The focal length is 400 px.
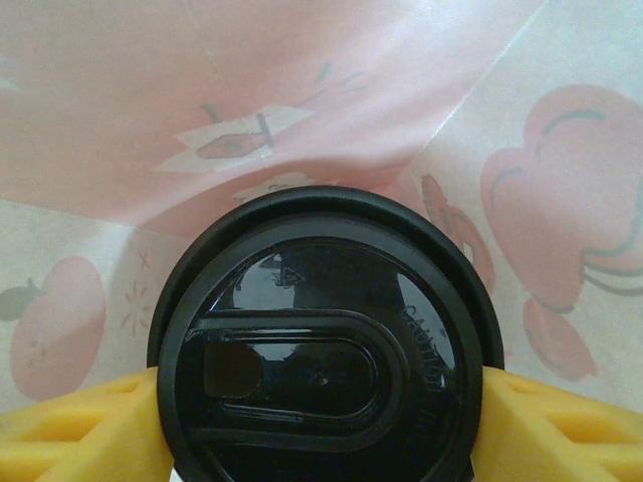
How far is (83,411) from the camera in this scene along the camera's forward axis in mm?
71

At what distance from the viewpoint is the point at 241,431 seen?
3.36 inches

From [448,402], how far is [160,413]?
0.205 ft

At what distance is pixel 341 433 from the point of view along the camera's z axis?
85 millimetres

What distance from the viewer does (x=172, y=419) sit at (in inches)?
3.30

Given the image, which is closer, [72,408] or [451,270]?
[72,408]

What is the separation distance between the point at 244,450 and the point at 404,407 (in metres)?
0.036

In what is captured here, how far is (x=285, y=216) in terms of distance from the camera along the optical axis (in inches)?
3.74

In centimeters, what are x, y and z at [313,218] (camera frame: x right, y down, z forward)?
(-0.1, -0.5, 8.9)

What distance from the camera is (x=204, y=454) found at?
3.32 inches

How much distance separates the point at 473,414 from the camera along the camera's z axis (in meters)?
0.085

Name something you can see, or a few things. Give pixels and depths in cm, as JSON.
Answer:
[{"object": "takeout coffee", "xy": [322, 352], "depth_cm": 8.7}]

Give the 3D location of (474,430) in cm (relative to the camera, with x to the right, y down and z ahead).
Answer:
(3.4, 4.1, 8.5)

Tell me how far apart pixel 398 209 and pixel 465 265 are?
21 millimetres

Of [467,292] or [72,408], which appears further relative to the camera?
[467,292]

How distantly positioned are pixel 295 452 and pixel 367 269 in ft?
0.140

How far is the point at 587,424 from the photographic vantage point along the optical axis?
0.229 feet
